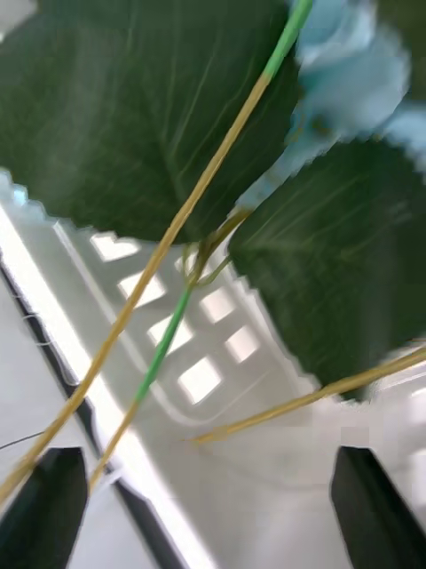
- Can you tell how far pixel column 64, row 250 is from the camera? Use a full sentence.
- The distance between the lens and pixel column 64, row 250 is 0.156 metres.
- How far away does pixel column 91, row 345 sit from the point where this was shot? Use a full sentence.
- Looking through the camera, pixel column 91, row 345 is about 0.142 metres away.
- Estimate the real-world distance between pixel column 32, row 263 and pixel column 64, row 250. Use a full sentence.
- The vector from pixel column 32, row 263 to pixel column 64, row 250 has a length of 0.017 metres.
- Give me the depth of pixel column 32, row 263. Use a full sentence.
- From the lens, pixel column 32, row 263 is about 0.143 metres away.
